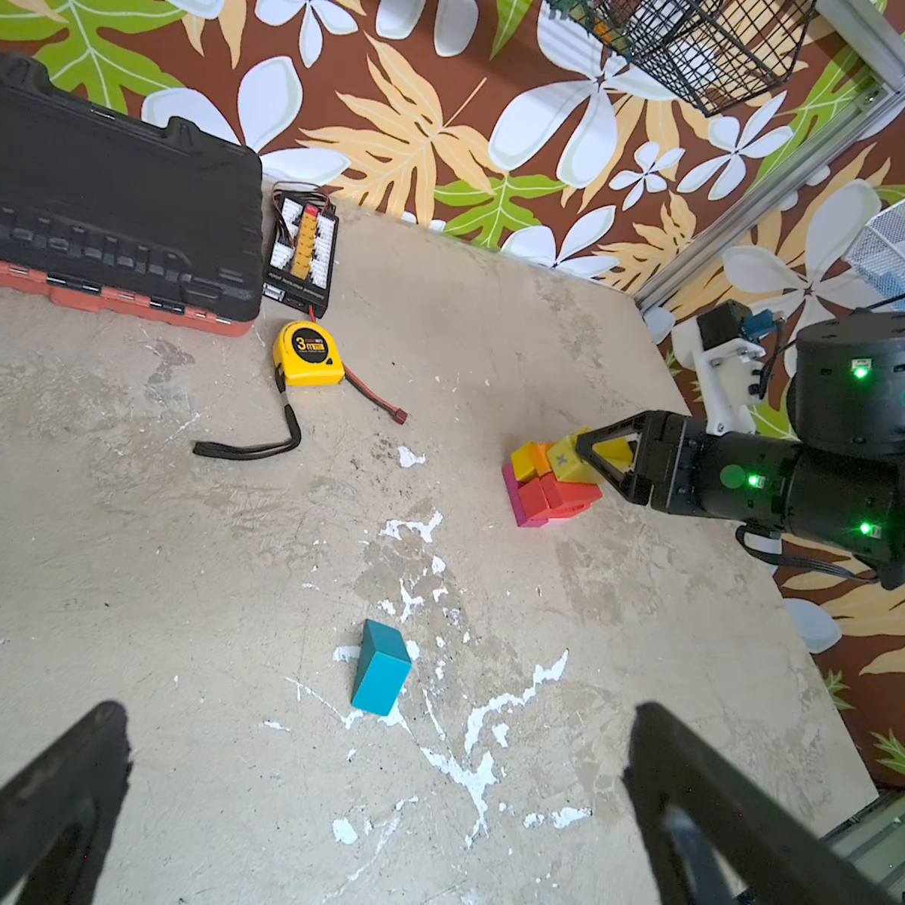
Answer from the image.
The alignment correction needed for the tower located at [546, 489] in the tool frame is 6.4 inches to the right and 6.2 inches down.
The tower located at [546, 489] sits 16.2 inches from the gripper's fingertips.
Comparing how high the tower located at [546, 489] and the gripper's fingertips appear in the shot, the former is higher.
